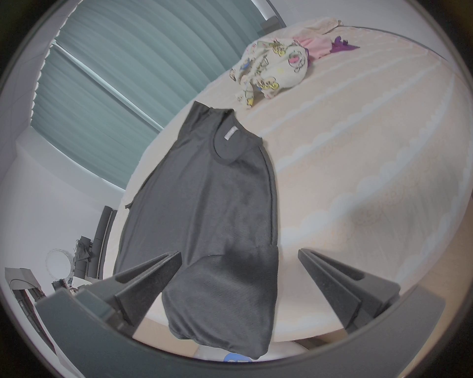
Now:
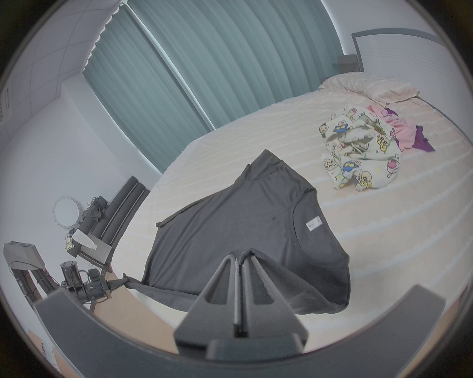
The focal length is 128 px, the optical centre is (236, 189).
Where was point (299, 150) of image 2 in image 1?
[220, 102]
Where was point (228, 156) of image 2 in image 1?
[168, 141]
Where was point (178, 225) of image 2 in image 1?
[134, 216]
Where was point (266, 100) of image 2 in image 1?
[203, 84]
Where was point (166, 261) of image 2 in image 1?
[127, 252]
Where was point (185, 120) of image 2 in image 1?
[135, 132]
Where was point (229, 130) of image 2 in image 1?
[172, 123]
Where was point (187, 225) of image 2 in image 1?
[138, 211]
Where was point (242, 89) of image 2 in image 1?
[177, 83]
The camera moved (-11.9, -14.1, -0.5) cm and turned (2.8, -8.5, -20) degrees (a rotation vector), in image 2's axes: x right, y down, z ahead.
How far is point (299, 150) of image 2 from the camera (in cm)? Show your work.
Match in image 1: (220, 102)
Lens distortion: too large to triangulate
Estimated depth ≈ 41.4 cm
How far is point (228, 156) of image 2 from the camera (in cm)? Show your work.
Match in image 1: (168, 141)
Lens distortion: too large to triangulate
Estimated depth ≈ 65.1 cm
